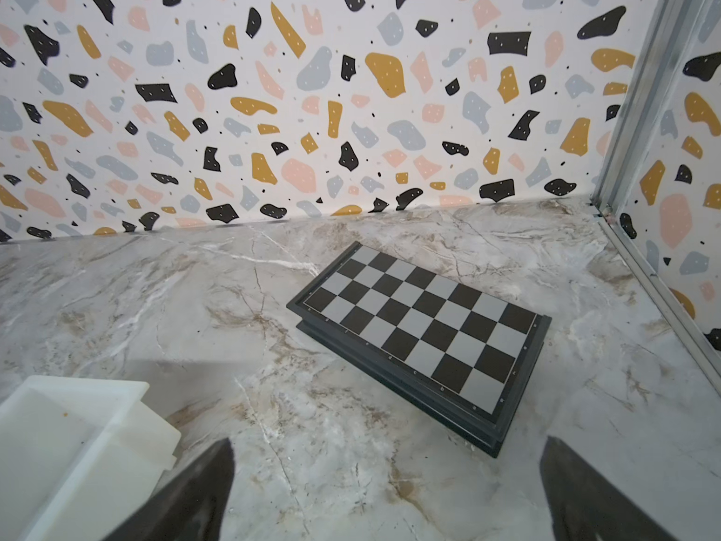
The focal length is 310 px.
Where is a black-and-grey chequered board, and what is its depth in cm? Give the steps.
Pixel: (458, 334)
Edge pixels: (321, 282), (517, 369)
Apparent span = √((517 − 321)² + (369 − 282)²) = 214 px
Real span ≈ 22.6 cm
Depth = focal length × real span ÷ apparent span = 310 × 22.6 ÷ 214 = 32.7 cm
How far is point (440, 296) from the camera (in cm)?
33.4
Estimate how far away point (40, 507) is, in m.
0.271
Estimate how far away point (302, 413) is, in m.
0.304
